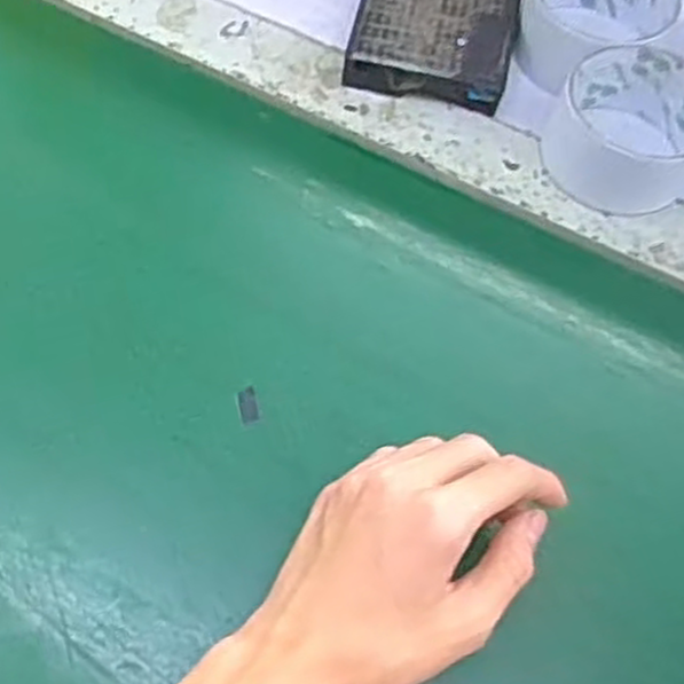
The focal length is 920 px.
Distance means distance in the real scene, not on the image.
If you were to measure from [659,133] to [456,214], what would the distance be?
0.420 feet

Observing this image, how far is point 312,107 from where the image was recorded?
531 mm

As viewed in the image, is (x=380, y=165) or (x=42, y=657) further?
(x=380, y=165)

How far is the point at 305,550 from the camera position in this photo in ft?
1.219

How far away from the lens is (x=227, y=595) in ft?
1.305

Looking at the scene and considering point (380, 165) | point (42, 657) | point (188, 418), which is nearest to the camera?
point (42, 657)

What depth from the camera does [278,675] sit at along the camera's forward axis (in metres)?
0.339

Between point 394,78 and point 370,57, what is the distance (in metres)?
0.018

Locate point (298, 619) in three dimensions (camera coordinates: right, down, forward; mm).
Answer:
(-17, 107, 351)

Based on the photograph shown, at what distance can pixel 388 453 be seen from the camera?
40.6cm

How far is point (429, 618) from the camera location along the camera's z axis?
1.146ft

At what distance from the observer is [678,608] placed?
427mm

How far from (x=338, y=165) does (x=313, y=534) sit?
0.753ft

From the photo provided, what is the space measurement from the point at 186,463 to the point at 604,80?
317 millimetres

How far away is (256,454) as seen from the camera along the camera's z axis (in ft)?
1.405

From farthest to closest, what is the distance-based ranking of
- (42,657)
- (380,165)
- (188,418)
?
1. (380,165)
2. (188,418)
3. (42,657)

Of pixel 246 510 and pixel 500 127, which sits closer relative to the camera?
pixel 246 510

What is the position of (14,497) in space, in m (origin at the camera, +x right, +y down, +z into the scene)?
(-0.152, 0.072, 0.407)

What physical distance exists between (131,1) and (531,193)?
265 mm

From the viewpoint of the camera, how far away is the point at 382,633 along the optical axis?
345 millimetres

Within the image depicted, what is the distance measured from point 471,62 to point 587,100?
0.068 metres

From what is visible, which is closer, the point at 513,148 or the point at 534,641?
the point at 534,641

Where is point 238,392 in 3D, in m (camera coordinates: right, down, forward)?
(-0.051, 0.025, 0.445)
